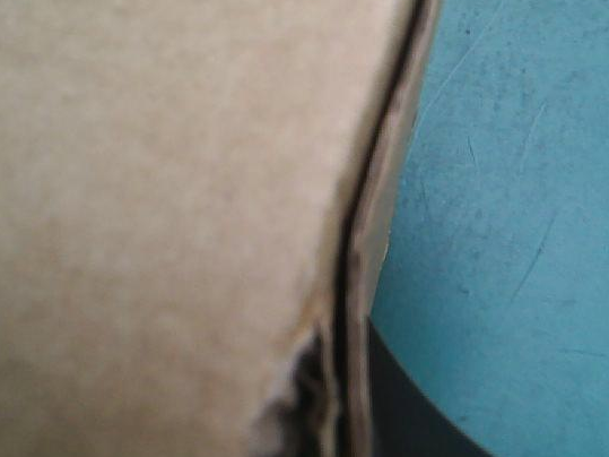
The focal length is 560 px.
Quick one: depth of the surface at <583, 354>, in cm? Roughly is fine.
24 centimeters or so.
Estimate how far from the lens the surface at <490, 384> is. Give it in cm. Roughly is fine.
Looks like 25 centimeters.
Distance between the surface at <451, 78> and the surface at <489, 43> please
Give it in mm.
roughly 23 millimeters
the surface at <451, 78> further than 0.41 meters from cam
no
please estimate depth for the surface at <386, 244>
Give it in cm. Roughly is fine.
Estimated at 25 centimeters.
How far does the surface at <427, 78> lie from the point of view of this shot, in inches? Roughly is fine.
The surface at <427, 78> sits about 10 inches away.
